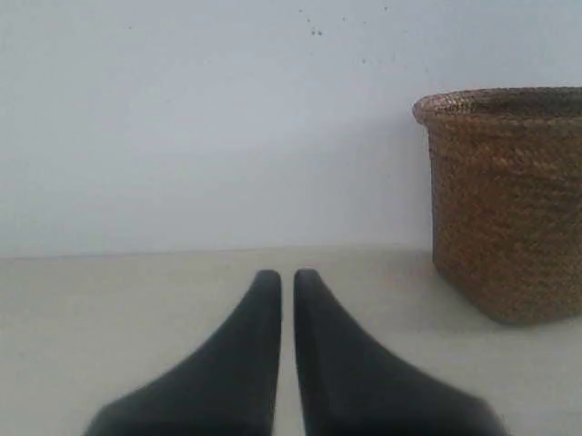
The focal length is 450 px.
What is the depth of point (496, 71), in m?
0.63
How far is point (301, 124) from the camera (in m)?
0.65
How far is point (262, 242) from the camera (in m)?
0.72
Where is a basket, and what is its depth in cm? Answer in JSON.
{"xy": [505, 200], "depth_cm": 46.2}
